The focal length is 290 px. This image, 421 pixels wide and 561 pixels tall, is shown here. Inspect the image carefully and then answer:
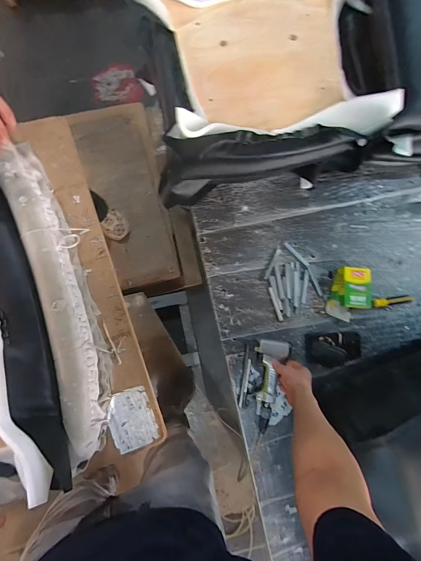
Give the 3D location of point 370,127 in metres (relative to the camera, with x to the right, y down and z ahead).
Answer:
(0.346, -0.331, 0.630)

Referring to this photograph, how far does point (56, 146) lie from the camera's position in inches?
21.07

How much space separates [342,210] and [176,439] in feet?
2.660

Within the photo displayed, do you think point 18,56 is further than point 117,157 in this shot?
Yes

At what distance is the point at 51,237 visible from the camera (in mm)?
466

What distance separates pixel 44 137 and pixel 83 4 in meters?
1.682

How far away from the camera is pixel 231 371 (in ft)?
2.699

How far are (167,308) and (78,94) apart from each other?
144.3cm

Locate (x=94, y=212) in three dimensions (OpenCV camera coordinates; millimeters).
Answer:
(-216, -126, 540)

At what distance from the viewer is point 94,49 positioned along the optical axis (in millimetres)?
1747

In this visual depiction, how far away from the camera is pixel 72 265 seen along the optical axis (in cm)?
50.0

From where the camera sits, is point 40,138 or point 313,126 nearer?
point 40,138

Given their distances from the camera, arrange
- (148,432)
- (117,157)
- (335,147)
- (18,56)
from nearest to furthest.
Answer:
(148,432), (335,147), (117,157), (18,56)

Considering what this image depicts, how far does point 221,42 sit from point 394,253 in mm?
743

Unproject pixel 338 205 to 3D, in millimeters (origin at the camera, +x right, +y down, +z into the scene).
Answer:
(388, -228, 882)

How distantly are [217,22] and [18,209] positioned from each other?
621 mm

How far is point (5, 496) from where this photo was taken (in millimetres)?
416

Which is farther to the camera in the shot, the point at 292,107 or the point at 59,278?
the point at 292,107

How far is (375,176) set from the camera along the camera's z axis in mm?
894

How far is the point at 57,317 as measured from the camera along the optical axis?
0.443m

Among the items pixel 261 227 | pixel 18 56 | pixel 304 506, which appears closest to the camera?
pixel 304 506

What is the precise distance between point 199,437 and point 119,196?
1150mm

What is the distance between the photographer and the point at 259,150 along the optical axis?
670 millimetres
